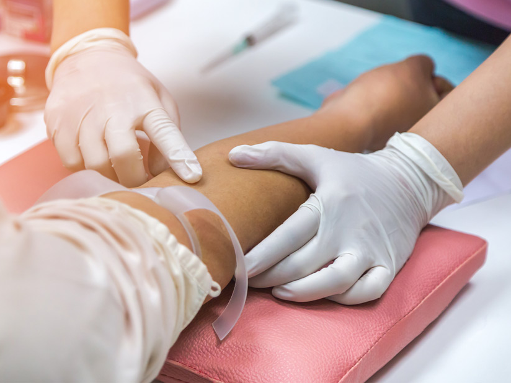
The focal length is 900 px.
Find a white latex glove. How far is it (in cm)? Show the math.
Position in the image: (348, 216)
Edge pixels: (249, 272), (446, 162)
Size in the image = sqrt((446 - 249)^2 + (272 - 162)^2) = 226 px
Physical size: about 16.0 cm
Distance from the camera = focal length * physical size / size in the image = 900 * 16.0 / 226 = 63.7 cm
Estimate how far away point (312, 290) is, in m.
0.604
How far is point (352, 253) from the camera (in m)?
0.619
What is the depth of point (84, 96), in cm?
67.5
